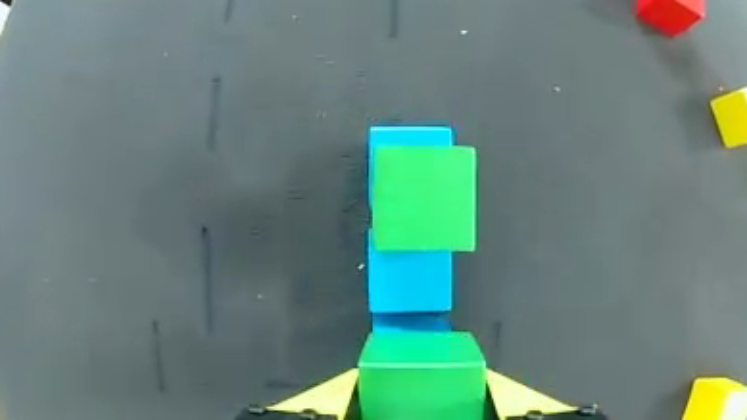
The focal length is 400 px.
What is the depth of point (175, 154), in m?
0.163
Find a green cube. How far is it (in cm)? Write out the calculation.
Position in the image: (423, 194)
Opposite edges: (371, 198), (475, 198)
Size in pixels = 475 − 371 = 104 px
True size ≈ 3.0 cm
Distance = focal length × true size ÷ size in pixels = 400 × 3.0 ÷ 104 = 11.5 cm
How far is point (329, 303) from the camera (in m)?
0.169
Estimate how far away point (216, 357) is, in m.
0.164
